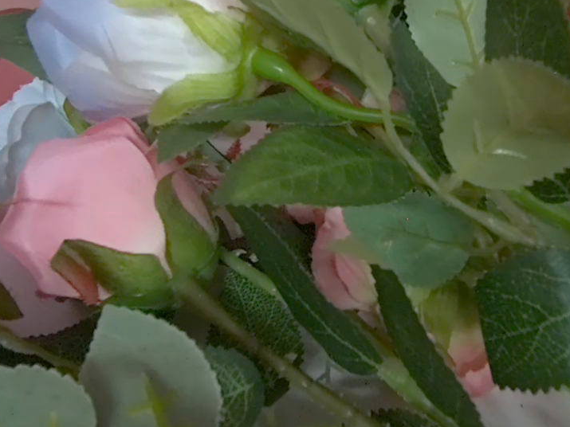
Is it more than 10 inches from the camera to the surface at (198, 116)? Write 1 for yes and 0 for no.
0
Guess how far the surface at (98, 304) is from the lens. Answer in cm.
Approximately 17.3 centimetres
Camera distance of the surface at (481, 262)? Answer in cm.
Approximately 13.9 centimetres
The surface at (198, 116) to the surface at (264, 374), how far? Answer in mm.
Approximately 70 millimetres
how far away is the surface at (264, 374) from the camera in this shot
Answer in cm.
Approximately 14.9 centimetres
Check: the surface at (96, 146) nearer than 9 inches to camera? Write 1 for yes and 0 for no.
1
